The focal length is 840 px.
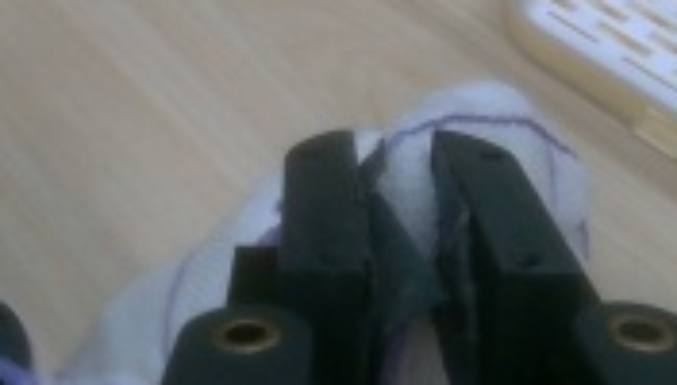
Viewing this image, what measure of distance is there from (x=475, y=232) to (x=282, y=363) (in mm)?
28

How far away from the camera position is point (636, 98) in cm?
27.6

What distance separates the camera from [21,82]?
288 mm

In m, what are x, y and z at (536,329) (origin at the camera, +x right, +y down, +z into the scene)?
(0.018, 0.012, 0.077)

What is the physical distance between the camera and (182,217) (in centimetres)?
25.6

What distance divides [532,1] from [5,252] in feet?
0.635

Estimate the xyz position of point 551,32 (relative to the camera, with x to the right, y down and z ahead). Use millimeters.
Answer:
(74, -55, 289)

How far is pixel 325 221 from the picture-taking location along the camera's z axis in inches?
3.43

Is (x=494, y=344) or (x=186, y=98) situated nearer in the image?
(x=494, y=344)

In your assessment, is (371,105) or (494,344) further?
(371,105)

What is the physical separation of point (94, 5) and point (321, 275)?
0.265 metres

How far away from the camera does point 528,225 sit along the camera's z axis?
85 millimetres

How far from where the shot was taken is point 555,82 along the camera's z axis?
0.965 ft

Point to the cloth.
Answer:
(501, 132)

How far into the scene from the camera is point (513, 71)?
0.977 feet

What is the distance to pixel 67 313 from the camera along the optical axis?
0.235 m
